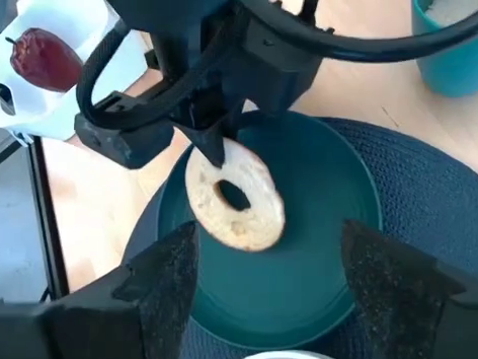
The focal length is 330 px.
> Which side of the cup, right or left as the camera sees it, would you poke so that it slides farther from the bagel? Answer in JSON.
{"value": "left"}
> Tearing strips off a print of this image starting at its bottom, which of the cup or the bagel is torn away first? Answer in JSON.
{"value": "the bagel"}
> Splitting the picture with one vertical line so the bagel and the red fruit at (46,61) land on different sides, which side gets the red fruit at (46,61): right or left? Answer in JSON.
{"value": "left"}
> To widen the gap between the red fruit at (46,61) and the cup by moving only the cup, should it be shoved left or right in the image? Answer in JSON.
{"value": "right"}
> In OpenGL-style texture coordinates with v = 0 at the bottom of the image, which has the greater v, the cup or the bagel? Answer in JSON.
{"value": "the cup"}
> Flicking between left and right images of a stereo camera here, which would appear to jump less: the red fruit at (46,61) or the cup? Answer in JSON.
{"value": "the red fruit"}
